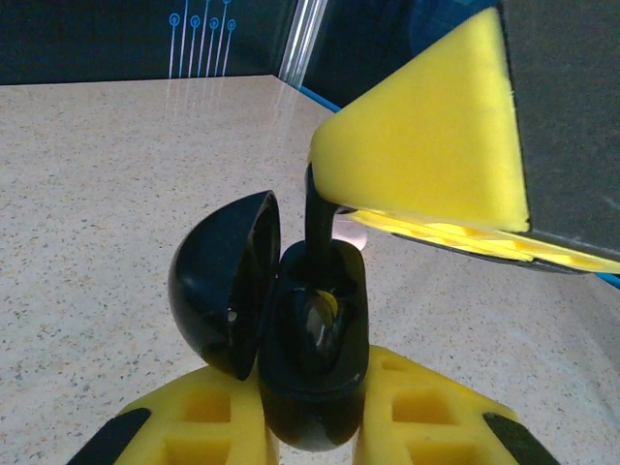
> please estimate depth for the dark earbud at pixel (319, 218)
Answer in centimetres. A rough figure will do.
Around 8 cm.
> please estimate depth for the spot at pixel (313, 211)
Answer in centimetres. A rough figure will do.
Around 8 cm.
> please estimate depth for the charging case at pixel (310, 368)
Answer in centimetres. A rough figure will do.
Around 6 cm.
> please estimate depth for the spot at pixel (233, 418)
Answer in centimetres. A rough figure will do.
Around 6 cm.
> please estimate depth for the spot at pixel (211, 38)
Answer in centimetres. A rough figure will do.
Around 61 cm.
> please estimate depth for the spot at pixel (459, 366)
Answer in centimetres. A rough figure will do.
Around 32 cm.
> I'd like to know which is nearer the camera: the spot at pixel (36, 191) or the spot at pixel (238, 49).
The spot at pixel (36, 191).
